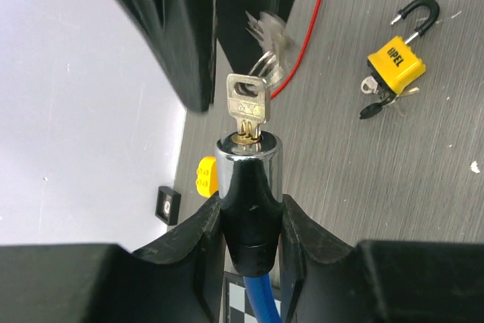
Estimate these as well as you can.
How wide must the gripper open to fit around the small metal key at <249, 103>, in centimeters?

1.5 cm

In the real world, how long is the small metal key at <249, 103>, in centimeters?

2.3 cm

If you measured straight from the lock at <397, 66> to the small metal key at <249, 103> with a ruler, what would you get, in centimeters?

23.9 cm

